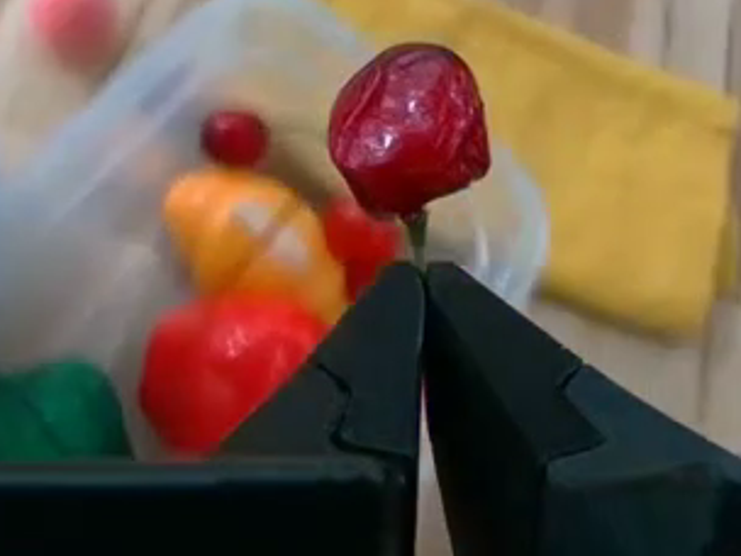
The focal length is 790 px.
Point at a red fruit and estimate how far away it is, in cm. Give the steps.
Pixel: (408, 120)
Edge pixels: (336, 167), (475, 91)
Size in pixels = √((475 − 336)² + (167 − 91)²) = 158 px
Actual size ≈ 2.1 cm
Depth = focal length × actual size / size in pixels = 790 × 2.1 / 158 = 10.5 cm
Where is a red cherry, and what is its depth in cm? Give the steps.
Pixel: (235, 137)
Edge pixels: (201, 139), (266, 139)
Size in pixels = 266 − 201 = 65 px
Actual size ≈ 2.3 cm
Depth = focal length × actual size / size in pixels = 790 × 2.3 / 65 = 28.0 cm
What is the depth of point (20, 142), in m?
0.28
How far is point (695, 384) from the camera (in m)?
0.33
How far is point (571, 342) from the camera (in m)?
0.32
